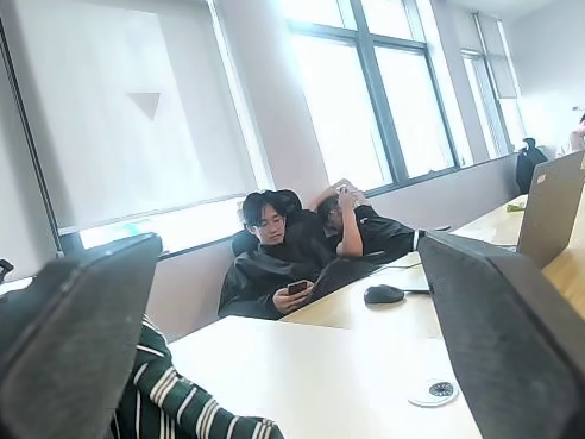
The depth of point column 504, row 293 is 0.065 m.
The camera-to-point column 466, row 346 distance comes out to 0.077 m.
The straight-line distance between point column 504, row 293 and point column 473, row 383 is 0.023 m.
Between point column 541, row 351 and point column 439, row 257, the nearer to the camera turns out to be point column 541, row 351.
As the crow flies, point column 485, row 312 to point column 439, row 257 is 0.021 m.
